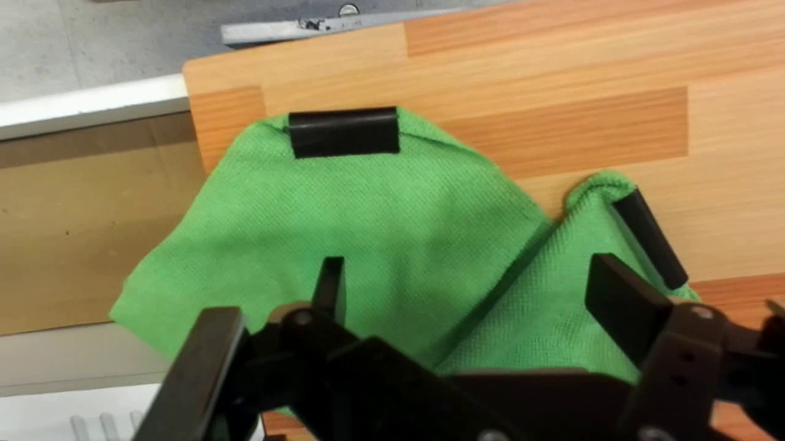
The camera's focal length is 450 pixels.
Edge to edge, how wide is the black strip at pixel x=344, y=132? About 2.0 cm
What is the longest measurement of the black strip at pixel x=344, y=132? About 5.1 cm
